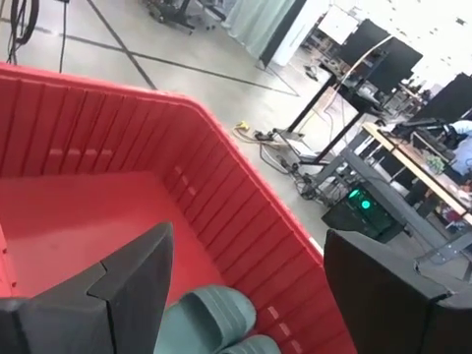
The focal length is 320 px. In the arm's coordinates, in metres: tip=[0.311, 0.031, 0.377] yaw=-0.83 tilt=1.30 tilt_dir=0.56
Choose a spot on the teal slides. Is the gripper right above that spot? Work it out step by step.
Teal slides: pixel (209, 317)
Where the gripper would land: below the picture
Offset right in the picture ≈ 0.183 m
Offset up in the picture ≈ 0.170 m
Picture right, in the arm's axes = (cos(yaw), sin(yaw)) = (cos(-0.83), sin(-0.83)) = (0.675, -0.738)
Picture up, in the arm's axes = (-sin(yaw), cos(yaw)) = (0.738, 0.675)
Move = offset right · picture right + offset up · picture up = 0.183 · (0.675, -0.738) + 0.170 · (0.738, 0.675) = (0.249, -0.020) m
Goal = tip + move = (0.311, 0.031) + (0.249, -0.020) = (0.560, 0.011) m
Distance to move = √(0.249² + (-0.020)²) = 0.250 m
Lined up (within 0.02 m)? 0.250 ≥ 0.02, so no
